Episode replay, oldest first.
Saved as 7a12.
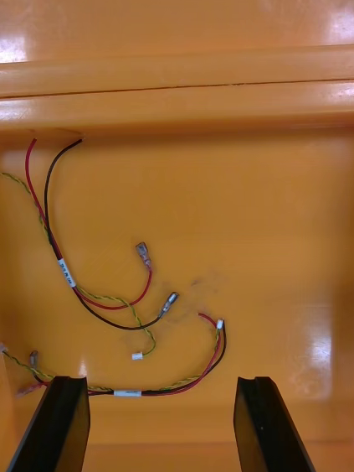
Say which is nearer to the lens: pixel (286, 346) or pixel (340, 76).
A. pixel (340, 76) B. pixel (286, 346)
A
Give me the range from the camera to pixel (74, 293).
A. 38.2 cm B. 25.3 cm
B
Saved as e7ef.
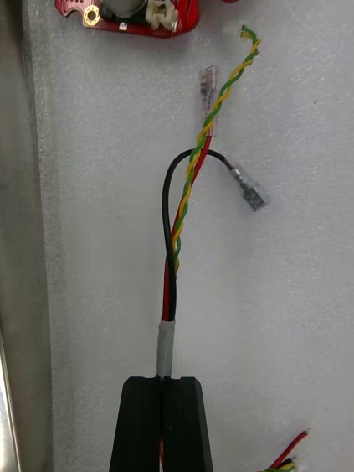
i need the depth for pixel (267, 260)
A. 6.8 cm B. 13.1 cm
B
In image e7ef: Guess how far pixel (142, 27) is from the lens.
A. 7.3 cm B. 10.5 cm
B
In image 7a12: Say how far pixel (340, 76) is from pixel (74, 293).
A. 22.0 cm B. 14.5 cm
A
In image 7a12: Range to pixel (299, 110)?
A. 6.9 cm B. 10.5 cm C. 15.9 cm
C
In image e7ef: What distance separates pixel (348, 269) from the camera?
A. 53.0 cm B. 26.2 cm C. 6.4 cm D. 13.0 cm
D
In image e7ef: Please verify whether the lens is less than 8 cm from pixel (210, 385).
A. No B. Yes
A
